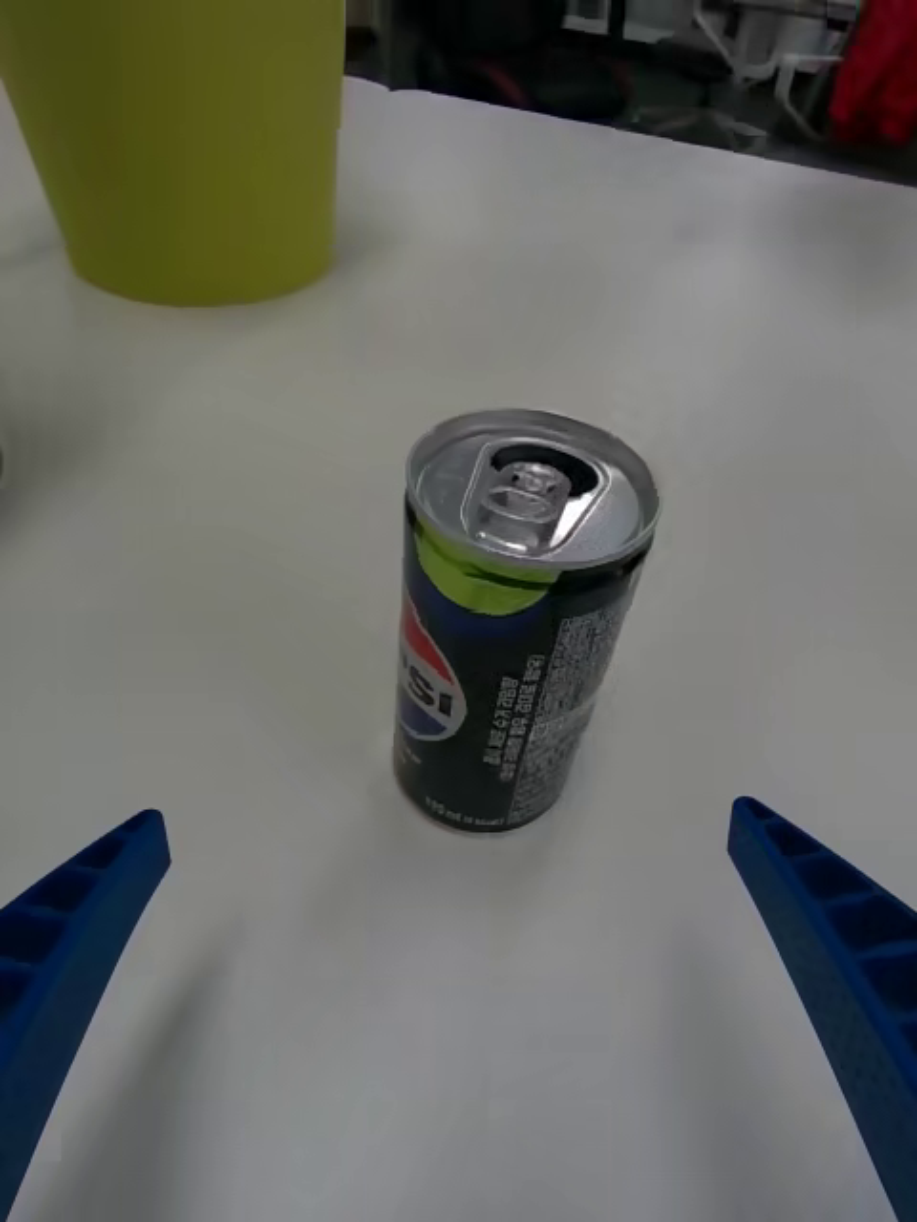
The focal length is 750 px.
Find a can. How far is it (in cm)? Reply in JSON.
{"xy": [520, 566], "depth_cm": 13.7}
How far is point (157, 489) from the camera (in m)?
0.304
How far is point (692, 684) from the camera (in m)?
0.258
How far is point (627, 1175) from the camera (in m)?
0.160
